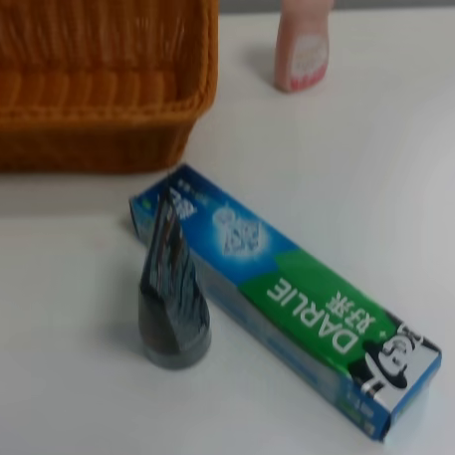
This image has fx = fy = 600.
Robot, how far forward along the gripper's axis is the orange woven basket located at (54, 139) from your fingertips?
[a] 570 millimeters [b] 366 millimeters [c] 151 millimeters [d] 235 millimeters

[b] 366 millimeters

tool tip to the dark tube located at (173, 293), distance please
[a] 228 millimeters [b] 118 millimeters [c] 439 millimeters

[a] 228 millimeters

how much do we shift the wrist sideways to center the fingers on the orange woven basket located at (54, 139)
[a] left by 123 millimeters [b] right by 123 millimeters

[a] left by 123 millimeters

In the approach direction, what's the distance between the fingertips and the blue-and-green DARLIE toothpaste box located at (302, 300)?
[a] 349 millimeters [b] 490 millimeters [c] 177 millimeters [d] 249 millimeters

[d] 249 millimeters

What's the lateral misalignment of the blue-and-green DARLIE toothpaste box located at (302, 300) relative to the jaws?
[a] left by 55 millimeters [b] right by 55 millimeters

[b] right by 55 millimeters

